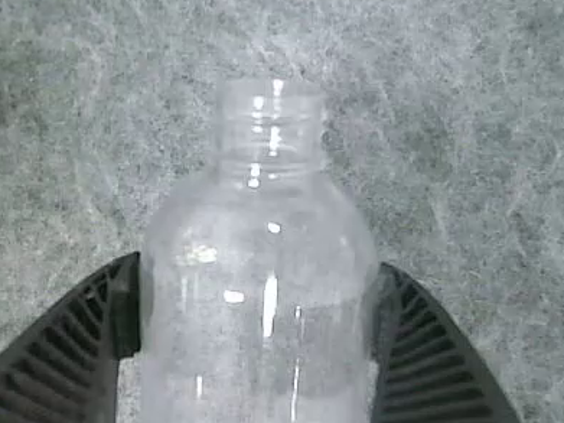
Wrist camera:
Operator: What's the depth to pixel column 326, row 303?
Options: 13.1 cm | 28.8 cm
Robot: 13.1 cm
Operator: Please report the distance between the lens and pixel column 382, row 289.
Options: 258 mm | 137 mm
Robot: 137 mm
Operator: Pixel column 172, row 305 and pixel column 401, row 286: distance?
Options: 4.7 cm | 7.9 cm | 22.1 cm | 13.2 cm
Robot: 4.7 cm
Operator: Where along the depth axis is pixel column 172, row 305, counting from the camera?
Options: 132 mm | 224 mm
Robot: 132 mm
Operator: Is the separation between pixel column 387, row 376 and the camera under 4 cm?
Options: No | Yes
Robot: No
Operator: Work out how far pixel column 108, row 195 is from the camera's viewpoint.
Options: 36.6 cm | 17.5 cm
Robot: 17.5 cm
